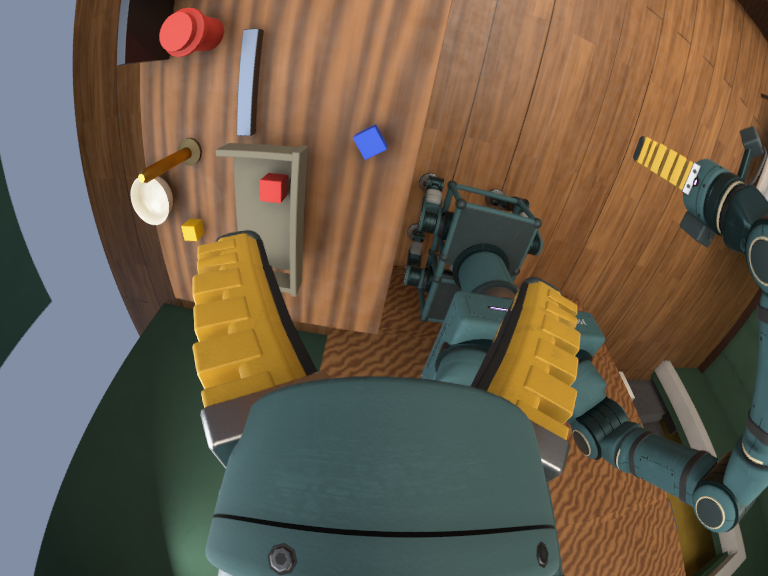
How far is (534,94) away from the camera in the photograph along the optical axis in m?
1.03

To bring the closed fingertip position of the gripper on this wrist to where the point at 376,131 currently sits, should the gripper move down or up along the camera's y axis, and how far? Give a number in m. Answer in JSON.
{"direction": "up", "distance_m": 0.256}

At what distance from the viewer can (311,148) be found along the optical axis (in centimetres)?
51.9

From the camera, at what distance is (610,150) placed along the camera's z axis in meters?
1.12

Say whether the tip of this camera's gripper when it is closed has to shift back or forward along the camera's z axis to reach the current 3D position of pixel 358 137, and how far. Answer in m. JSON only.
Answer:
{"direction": "forward", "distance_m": 0.353}

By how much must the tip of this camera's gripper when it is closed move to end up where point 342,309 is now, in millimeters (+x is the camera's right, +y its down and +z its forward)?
(-105, 52, 640)

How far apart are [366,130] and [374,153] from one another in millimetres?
42

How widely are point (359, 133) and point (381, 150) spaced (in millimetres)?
48

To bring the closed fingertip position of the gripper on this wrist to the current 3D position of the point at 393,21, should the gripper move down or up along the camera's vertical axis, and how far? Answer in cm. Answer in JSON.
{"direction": "up", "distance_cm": 43.2}

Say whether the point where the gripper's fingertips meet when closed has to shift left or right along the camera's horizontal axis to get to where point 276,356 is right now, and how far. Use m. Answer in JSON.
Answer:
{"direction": "left", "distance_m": 0.027}

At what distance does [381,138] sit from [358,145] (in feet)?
0.13

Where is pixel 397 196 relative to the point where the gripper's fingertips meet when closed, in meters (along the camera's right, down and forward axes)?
(0.023, -0.175, 0.456)

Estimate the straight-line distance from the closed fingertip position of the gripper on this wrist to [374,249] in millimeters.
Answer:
538

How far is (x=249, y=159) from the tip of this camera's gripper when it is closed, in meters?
0.49

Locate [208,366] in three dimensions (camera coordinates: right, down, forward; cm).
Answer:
(-3.8, 1.7, 5.9)

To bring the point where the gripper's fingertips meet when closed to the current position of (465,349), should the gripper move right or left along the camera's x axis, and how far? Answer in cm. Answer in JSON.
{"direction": "right", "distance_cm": 15.5}

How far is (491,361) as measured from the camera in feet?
0.26

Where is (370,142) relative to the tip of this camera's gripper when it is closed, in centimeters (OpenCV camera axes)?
(-2.5, -24.1, 35.8)

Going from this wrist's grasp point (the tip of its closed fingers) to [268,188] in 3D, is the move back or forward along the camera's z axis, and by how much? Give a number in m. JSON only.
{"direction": "forward", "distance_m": 0.361}

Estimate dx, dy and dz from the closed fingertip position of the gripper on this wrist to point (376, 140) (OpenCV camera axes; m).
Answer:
(-0.015, -0.244, 0.355)
